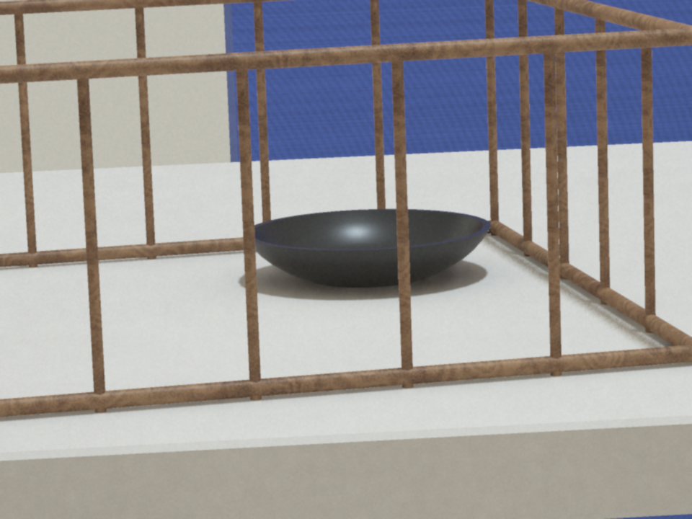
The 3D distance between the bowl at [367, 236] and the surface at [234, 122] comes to 0.92 m.
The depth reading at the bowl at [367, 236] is 1.04 m.
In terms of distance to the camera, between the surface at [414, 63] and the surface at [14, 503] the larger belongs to the surface at [414, 63].
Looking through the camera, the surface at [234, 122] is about 1.95 m away.
